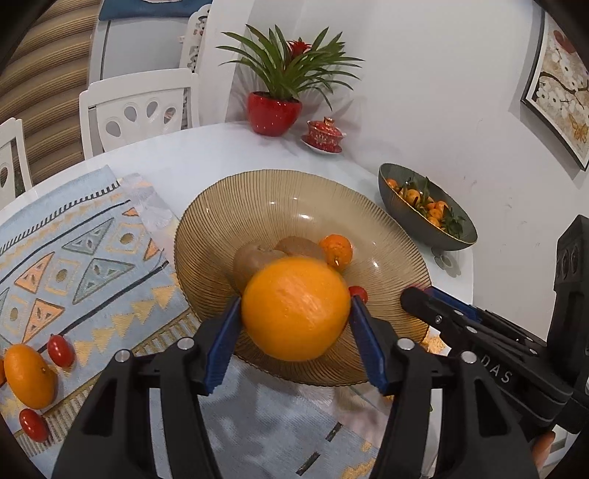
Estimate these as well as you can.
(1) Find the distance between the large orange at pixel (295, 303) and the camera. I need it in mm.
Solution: 96 millimetres
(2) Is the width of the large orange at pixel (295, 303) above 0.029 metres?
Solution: Yes
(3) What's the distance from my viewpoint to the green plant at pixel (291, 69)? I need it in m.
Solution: 0.438 metres
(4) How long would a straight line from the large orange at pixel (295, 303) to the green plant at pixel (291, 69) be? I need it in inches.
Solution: 22.3 inches
